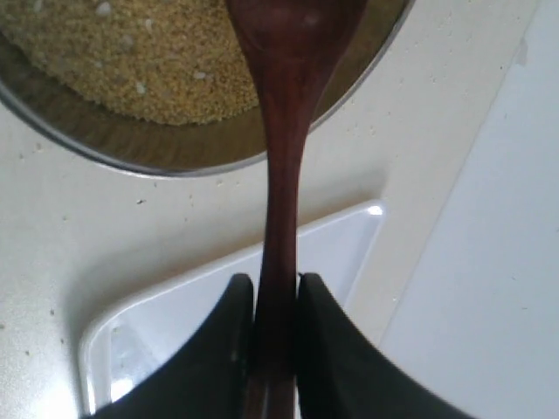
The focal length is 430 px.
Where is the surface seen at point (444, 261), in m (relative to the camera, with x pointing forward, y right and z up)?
(0.526, 0.202, -0.085)

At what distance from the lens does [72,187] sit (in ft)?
0.603

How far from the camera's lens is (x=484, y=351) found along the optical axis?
20.46 inches

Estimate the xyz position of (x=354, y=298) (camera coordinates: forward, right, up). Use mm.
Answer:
(491, 87, -121)

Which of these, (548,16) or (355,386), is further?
(548,16)

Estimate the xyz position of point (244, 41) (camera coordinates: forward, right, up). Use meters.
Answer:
(0.110, -0.008, 0.038)

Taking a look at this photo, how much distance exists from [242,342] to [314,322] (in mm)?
17

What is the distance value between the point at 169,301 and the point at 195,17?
7.59 inches

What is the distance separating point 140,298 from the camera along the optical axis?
239mm

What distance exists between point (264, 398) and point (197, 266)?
17.8cm

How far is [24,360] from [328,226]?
0.219 meters

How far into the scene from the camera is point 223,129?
0.486ft

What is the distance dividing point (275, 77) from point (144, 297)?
6.93 inches

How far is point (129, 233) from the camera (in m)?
0.219

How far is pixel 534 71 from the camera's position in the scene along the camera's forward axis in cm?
37.5

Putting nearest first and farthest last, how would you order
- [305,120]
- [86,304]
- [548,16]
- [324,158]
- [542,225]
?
[305,120], [86,304], [324,158], [548,16], [542,225]

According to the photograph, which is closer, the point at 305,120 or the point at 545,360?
the point at 305,120

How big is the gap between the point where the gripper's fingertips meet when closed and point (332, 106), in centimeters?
7.3

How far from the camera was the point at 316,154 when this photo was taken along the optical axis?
0.283 meters

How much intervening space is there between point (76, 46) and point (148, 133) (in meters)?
0.030

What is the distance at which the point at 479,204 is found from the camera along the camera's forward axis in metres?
0.461

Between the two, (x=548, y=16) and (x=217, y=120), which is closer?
(x=217, y=120)

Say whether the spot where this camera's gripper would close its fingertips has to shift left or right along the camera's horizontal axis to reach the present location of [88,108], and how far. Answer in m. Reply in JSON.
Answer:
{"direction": "left", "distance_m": 0.051}

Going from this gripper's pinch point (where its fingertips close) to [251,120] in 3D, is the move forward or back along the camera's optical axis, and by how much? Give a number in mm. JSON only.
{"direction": "forward", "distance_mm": 33}

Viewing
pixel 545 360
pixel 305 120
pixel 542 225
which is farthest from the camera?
pixel 545 360

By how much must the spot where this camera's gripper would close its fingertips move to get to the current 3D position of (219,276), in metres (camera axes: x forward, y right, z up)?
(0.172, -0.039, -0.026)

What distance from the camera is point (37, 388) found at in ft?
0.796
